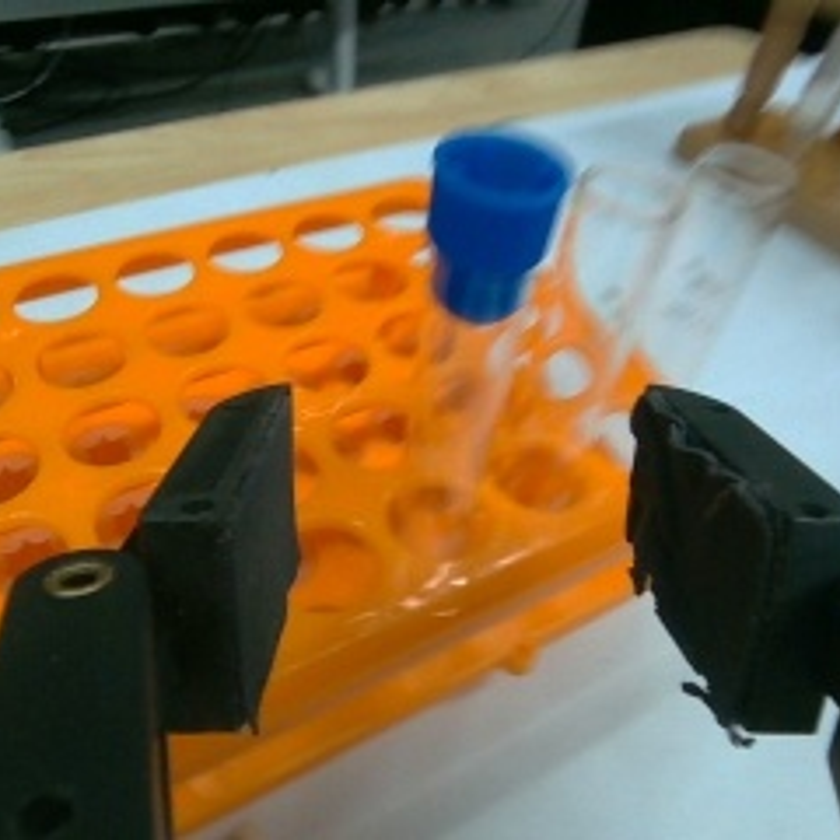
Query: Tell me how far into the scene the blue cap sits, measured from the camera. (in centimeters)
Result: About 9 centimeters
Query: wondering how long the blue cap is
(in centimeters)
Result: About 2 centimeters
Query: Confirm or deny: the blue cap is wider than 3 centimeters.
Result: No
